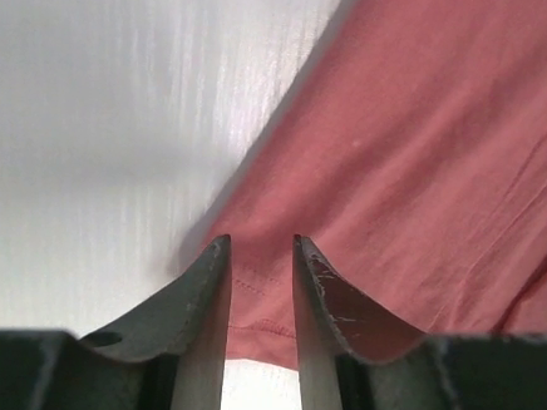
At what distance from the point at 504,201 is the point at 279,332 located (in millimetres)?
105

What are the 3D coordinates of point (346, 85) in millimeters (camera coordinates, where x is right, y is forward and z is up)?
(25, 162, 41)

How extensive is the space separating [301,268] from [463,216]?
99 millimetres

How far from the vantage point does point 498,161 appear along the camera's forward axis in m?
0.18

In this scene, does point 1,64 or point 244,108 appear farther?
point 244,108

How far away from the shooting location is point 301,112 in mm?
164

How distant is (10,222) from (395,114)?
5.38 inches

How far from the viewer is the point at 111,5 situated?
14.2 cm

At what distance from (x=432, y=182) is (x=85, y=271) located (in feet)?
0.43

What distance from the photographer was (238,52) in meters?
0.16

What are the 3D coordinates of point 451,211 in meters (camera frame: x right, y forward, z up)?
(0.068, 0.187, -0.002)

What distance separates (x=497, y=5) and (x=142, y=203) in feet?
0.46

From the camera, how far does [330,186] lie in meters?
0.17

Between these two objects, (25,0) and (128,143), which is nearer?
(25,0)

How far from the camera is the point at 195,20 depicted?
0.15m

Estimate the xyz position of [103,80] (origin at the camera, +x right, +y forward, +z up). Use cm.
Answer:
(-5.4, 15.0, 4.0)

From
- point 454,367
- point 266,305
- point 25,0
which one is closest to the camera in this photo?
point 454,367

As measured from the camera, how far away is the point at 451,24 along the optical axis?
159mm

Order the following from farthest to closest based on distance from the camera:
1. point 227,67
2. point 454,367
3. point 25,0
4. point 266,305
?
point 266,305
point 227,67
point 25,0
point 454,367

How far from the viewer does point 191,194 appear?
0.17 metres

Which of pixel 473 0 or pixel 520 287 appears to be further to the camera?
pixel 520 287

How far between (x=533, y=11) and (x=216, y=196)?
12.8cm

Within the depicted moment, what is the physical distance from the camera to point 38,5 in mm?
137
